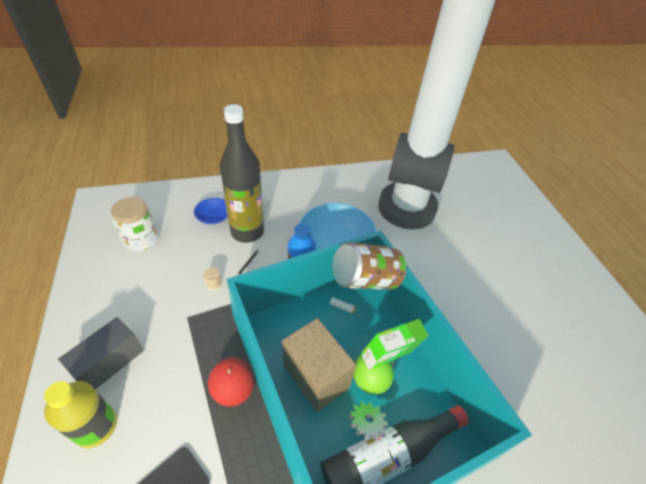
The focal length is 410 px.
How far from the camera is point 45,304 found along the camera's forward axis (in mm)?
1510

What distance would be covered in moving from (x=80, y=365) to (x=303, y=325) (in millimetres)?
364

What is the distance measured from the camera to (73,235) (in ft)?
2.857

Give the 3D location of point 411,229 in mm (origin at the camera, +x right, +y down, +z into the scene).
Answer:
(204, -29, 938)

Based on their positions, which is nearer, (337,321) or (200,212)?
(337,321)

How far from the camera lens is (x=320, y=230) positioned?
916 mm

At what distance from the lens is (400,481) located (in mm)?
596

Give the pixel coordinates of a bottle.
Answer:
(241,182)

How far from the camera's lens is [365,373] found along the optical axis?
2.096 ft

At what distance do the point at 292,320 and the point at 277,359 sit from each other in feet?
0.270

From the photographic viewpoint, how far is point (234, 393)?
614mm

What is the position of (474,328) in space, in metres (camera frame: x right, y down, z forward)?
(0.292, 0.166, 0.780)

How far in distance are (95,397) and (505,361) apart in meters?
0.670

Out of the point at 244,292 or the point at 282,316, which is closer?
the point at 244,292

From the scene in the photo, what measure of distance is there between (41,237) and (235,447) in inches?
61.53

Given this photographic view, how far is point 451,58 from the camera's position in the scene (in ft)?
2.320

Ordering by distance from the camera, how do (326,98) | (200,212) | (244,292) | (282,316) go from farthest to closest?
(326,98) → (200,212) → (282,316) → (244,292)

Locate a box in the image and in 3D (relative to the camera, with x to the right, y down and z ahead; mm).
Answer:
(317, 364), at (-8, 185, 610)

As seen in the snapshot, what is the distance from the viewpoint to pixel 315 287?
0.798 metres

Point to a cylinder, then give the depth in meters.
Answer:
(212, 278), 0.779 meters
